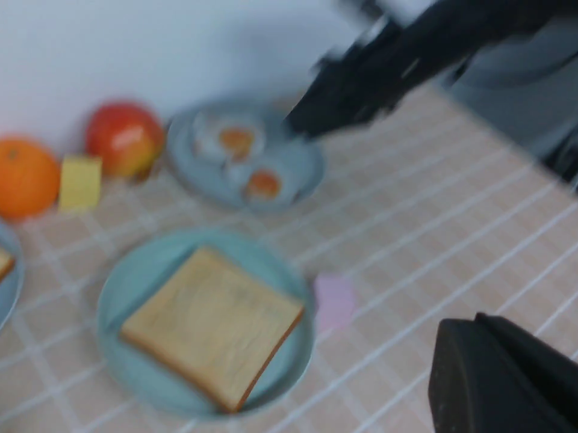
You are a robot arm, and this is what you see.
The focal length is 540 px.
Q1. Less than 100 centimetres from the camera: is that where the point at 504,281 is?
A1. yes

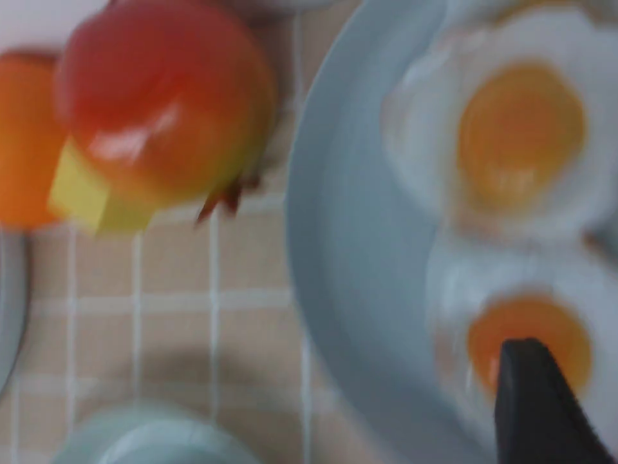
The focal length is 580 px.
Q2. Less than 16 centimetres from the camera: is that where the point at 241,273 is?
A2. no

